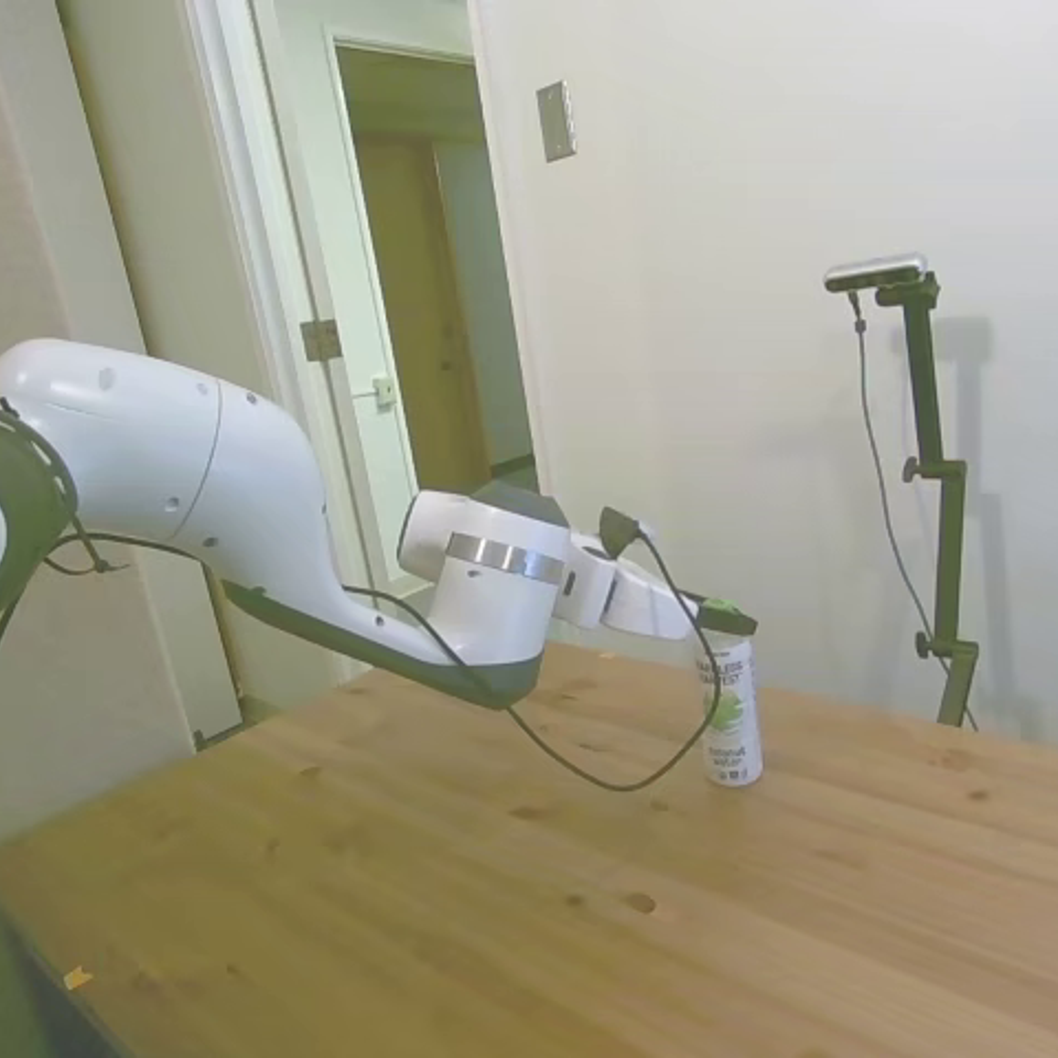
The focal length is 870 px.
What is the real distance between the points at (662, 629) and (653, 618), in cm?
1.3
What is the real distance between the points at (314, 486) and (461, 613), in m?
0.168
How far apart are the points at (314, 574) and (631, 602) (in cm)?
28.1
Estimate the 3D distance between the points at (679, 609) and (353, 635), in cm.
28.4
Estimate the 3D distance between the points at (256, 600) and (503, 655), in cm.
19.0
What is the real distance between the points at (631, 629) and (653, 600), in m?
0.031
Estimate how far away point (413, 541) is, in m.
0.742
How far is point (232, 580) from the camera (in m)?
0.562
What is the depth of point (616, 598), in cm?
74.9
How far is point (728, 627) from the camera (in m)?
0.848
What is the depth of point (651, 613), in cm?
74.8
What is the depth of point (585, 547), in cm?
77.8
